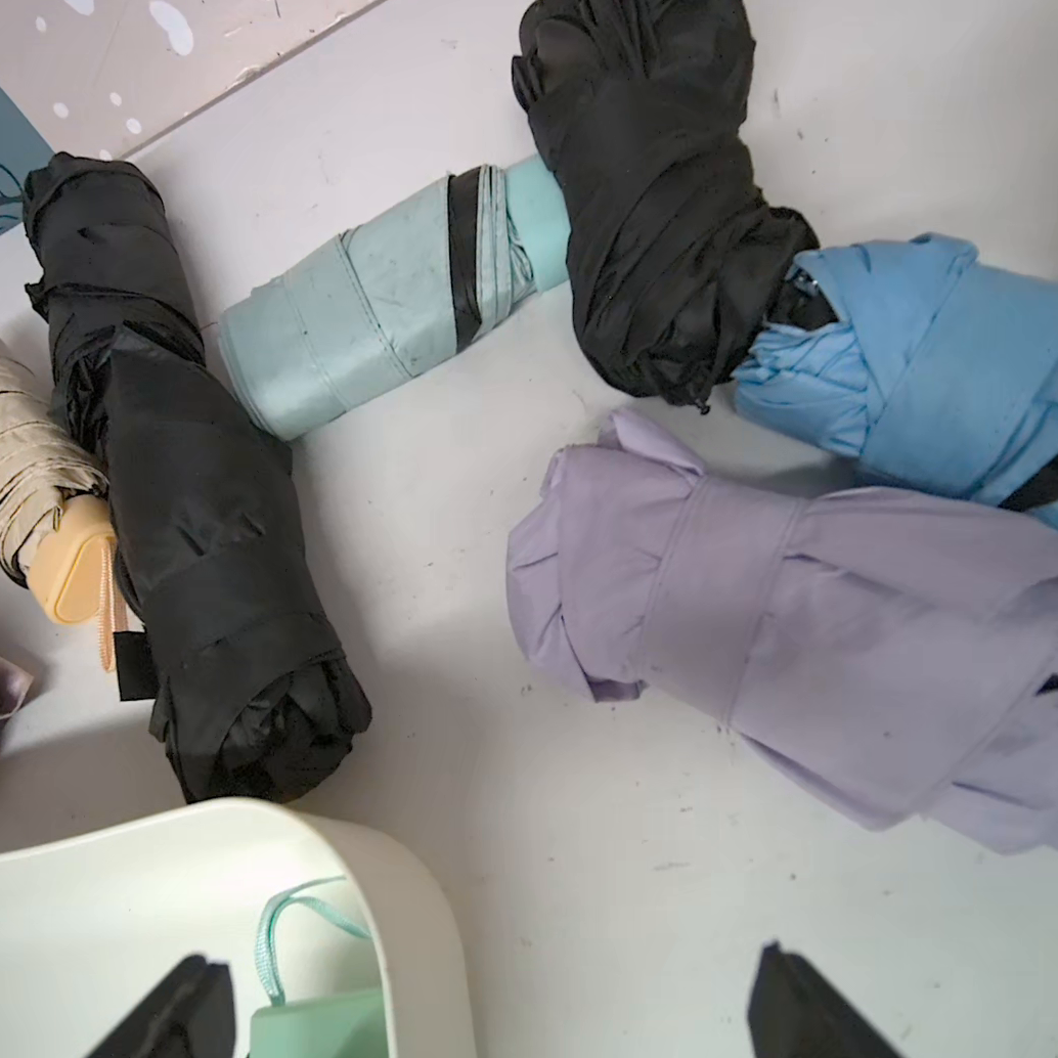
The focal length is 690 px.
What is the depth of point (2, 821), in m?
0.309
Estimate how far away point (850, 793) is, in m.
0.187
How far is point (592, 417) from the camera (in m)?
0.273
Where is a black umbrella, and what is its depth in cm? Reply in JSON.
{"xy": [260, 702], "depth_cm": 22.3}
